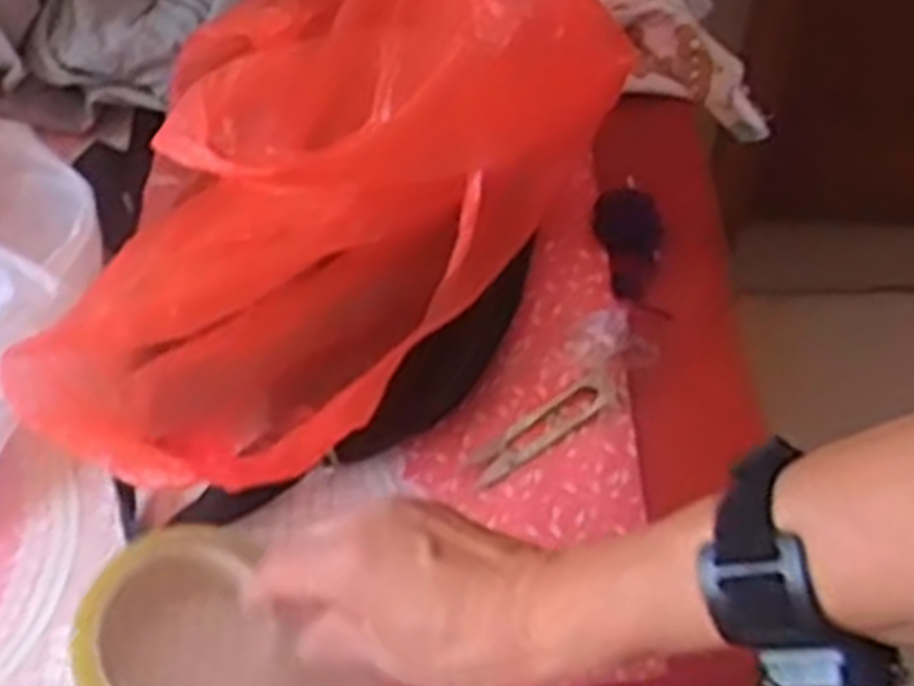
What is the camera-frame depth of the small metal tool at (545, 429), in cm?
64.0
